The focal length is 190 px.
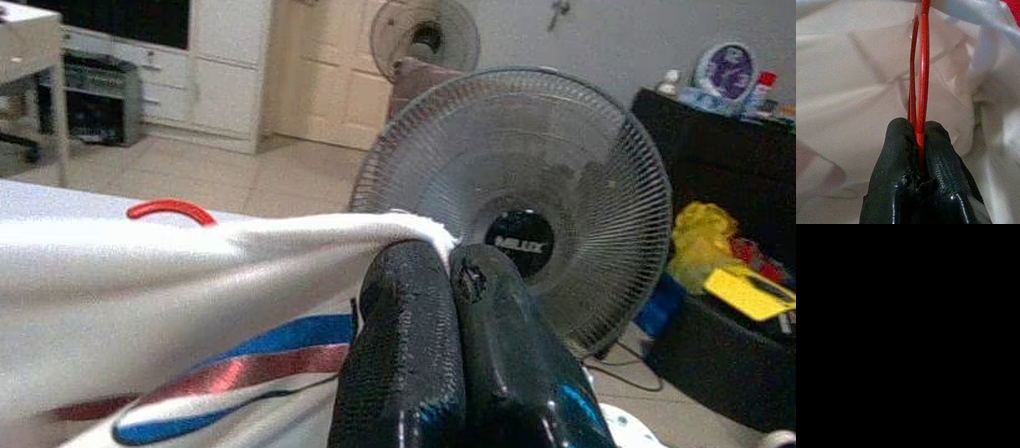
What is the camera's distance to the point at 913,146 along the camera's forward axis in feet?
0.23

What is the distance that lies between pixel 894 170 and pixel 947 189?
0.056 ft

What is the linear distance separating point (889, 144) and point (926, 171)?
0.02 m

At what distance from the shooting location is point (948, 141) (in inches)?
2.98

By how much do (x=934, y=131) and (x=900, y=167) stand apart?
0.085 feet

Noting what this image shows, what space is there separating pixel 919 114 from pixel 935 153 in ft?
0.07

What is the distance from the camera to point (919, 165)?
0.07 meters

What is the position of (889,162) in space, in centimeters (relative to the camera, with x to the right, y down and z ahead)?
(-0.6, 1.7, 6.4)

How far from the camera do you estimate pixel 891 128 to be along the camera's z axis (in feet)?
0.26

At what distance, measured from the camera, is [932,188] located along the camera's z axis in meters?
0.06

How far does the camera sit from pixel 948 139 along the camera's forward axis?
0.08 metres

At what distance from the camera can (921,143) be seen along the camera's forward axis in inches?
2.95

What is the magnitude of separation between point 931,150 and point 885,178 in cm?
2.0

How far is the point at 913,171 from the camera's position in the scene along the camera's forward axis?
6.0cm

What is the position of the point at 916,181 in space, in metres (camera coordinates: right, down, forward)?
(0.003, 0.022, 0.059)

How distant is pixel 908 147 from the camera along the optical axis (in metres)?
0.07

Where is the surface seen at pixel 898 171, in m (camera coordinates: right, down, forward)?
(-0.003, 0.019, 0.059)
